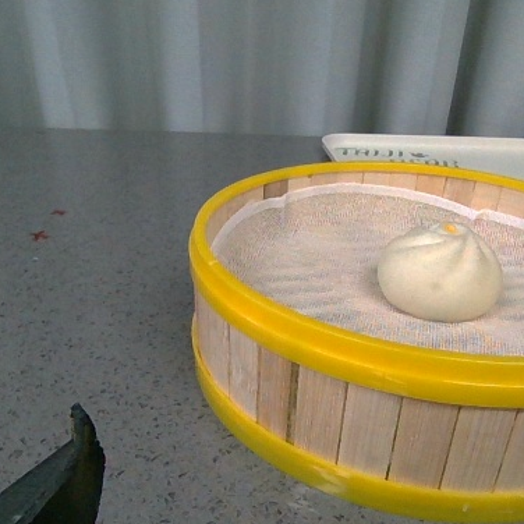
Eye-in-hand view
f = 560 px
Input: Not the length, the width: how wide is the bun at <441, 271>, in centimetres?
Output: Maybe 5.8 centimetres.
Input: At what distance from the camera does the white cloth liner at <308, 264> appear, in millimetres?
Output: Roughly 305 millimetres.
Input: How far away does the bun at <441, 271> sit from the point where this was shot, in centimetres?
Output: Approximately 24.9 centimetres.
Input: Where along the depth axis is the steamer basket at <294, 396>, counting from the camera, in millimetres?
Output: Close to 192 millimetres.
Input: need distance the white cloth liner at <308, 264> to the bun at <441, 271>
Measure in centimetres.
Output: That's roughly 8.0 centimetres.
